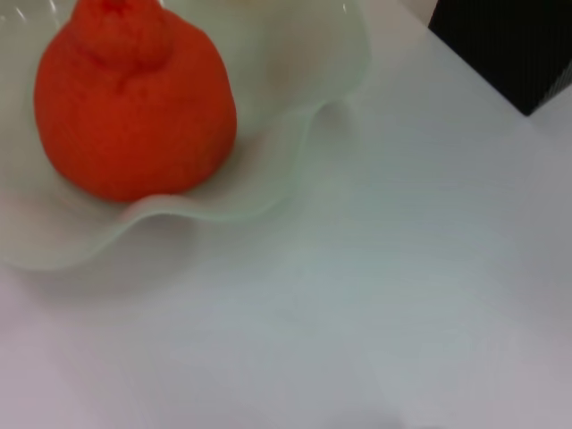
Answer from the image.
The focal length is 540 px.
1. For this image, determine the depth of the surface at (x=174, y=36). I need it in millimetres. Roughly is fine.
Roughly 203mm.
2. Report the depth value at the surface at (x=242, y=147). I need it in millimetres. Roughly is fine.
Roughly 242mm.
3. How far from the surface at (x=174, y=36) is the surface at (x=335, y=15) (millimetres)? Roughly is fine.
Roughly 68mm.
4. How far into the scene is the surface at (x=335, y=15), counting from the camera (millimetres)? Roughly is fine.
Roughly 227mm.
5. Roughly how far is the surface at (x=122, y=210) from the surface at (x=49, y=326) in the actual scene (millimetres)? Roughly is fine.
Roughly 55mm.
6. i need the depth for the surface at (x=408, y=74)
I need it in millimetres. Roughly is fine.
Roughly 276mm.
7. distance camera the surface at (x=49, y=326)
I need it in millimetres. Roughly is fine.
Roughly 221mm.
